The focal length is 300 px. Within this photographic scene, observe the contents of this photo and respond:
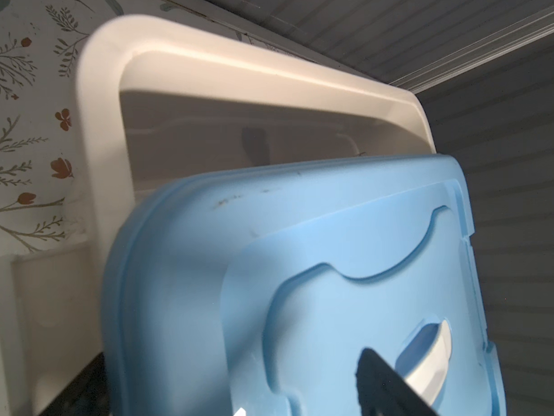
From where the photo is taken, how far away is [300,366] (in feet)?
0.383

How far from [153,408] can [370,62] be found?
733 millimetres

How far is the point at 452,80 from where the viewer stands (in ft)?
2.506

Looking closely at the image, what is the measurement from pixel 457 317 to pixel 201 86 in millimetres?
235

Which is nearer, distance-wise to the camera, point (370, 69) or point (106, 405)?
point (106, 405)

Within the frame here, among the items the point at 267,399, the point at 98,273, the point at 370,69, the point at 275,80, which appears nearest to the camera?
the point at 98,273

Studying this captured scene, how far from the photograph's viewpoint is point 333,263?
13.3cm

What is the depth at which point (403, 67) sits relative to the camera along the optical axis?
0.744 metres

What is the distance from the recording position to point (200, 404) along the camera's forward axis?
3.03 inches

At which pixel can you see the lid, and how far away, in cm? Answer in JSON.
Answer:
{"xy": [317, 298], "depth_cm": 12.6}

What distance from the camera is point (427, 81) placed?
78.6 cm

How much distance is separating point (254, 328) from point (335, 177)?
0.067 metres

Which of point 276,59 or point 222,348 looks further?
point 276,59

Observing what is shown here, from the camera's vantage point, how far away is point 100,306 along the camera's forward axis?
2.87 inches

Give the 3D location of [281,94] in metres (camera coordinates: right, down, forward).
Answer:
(0.002, -0.059, 0.169)

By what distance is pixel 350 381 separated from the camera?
13.8cm

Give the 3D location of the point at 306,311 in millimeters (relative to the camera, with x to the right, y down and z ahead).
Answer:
(10, 37, 121)
